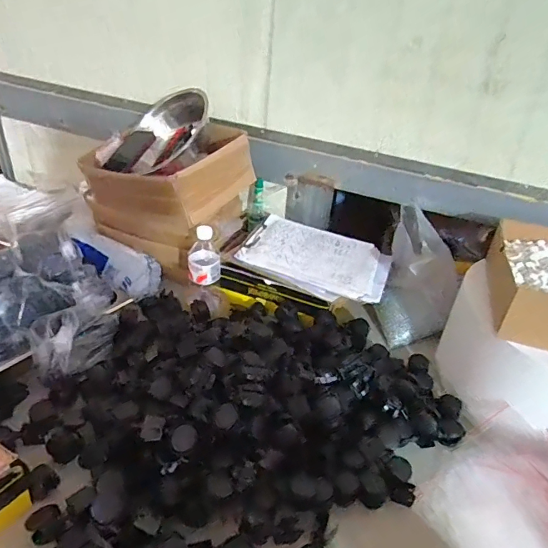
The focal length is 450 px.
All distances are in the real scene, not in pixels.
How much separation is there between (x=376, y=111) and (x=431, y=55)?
0.507 ft

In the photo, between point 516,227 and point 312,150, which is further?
point 312,150

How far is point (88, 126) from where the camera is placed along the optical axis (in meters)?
1.38

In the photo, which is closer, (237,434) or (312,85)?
(237,434)

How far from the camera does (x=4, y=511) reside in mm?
605

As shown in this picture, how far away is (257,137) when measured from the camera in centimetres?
115.5

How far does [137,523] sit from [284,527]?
0.20 metres

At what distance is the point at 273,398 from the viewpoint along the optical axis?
2.329 ft

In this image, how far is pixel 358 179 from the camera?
1110 mm

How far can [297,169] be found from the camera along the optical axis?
116.8 centimetres

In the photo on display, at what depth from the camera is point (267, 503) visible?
0.63m

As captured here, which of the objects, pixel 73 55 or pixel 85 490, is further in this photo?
pixel 73 55

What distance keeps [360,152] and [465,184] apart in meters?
0.25

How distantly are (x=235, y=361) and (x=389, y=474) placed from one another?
0.31 m

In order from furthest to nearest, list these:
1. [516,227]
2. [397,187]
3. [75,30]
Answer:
[75,30]
[397,187]
[516,227]

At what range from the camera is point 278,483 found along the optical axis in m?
0.65

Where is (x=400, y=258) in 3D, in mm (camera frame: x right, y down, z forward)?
(300, -35, 1045)

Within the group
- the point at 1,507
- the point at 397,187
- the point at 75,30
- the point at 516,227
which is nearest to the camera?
the point at 1,507

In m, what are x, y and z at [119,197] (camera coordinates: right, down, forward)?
(-0.345, -0.171, 1.011)

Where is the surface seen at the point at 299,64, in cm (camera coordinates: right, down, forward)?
(6.3, -49.9, 107.8)

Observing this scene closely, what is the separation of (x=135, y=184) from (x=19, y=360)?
16.09 inches

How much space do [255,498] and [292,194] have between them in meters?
0.79

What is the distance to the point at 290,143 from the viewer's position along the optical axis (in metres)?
1.14
